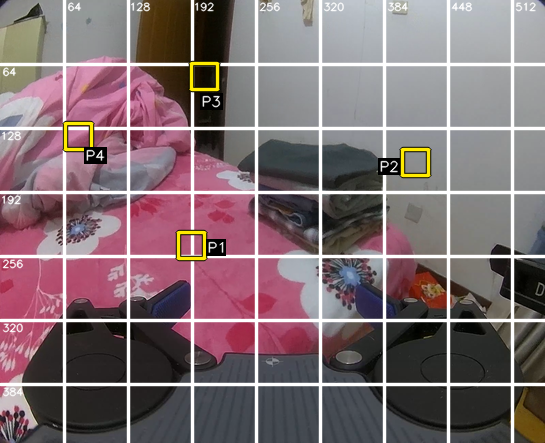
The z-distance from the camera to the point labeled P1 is 488 mm.
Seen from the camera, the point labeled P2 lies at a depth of 1097 mm.
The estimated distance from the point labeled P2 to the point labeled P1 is 1109 mm.
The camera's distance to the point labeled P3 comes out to 2309 mm.
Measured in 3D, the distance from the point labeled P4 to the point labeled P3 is 2139 mm.
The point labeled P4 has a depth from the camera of 605 mm.
